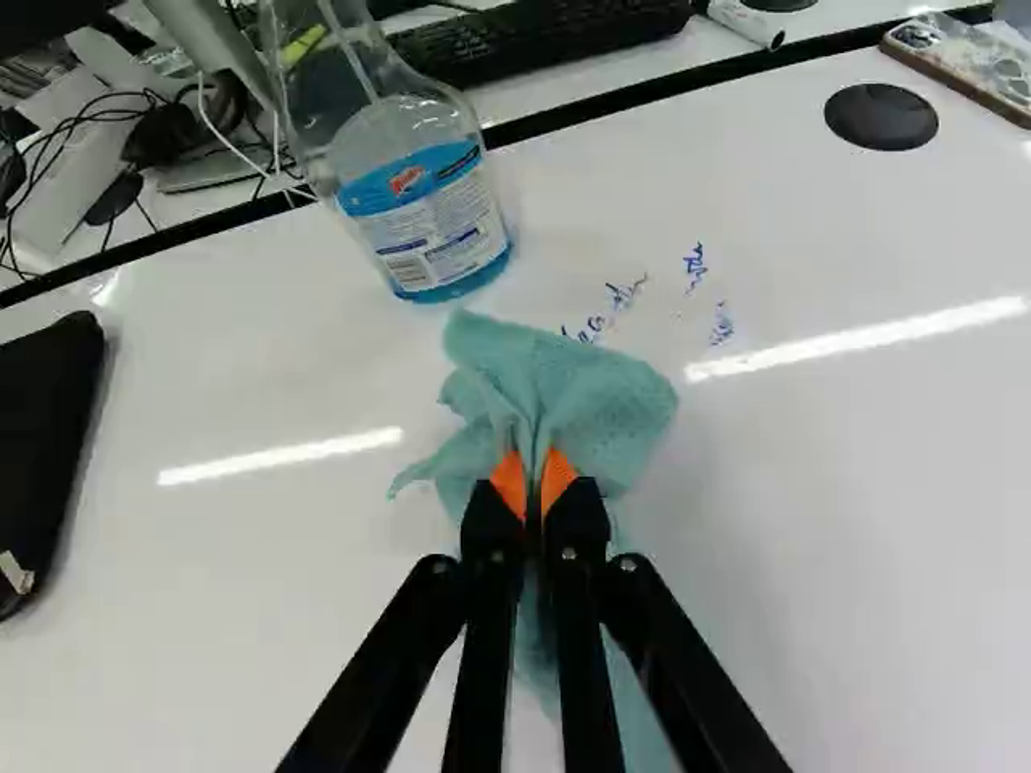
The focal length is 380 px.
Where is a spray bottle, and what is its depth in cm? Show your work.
Position in the image: (422, 200)
Endpoints: (314, 187), (445, 85)
Span in the image = √((445 − 314)² + (187 − 85)²) = 166 px
Physical span ≈ 9.8 cm
Distance = focal length × physical span ÷ span in the image = 380 × 9.8 ÷ 166 = 22.4 cm
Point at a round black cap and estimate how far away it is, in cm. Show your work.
Position in the image: (883, 118)
Endpoints: (823, 116), (938, 116)
Span in the image = 938 − 823 = 115 px
Physical span ≈ 9.4 cm
Distance = focal length × physical span ÷ span in the image = 380 × 9.4 ÷ 115 = 31.1 cm
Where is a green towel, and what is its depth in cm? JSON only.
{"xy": [588, 396], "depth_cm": 16.0}
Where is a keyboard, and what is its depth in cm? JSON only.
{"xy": [542, 34], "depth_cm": 39.1}
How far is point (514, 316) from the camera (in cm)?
31.0
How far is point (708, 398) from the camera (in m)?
0.26
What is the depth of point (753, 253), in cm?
29.6
